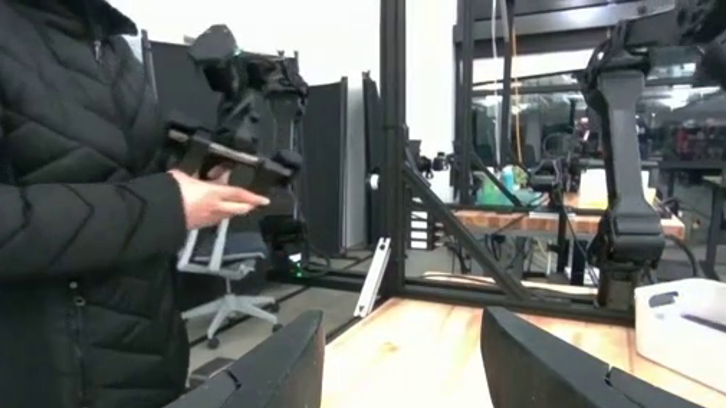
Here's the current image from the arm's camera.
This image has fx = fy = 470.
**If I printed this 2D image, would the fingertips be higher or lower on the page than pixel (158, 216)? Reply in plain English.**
The fingertips are lower in the 2D image.

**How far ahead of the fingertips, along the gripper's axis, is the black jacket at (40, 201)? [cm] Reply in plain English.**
31.6cm more.

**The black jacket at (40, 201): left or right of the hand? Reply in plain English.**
Left, judging by the image.

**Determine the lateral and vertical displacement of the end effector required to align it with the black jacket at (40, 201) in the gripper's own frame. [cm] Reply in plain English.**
You'd move 31.0cm left and 4.5cm down.

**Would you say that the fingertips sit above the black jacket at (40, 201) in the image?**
No.

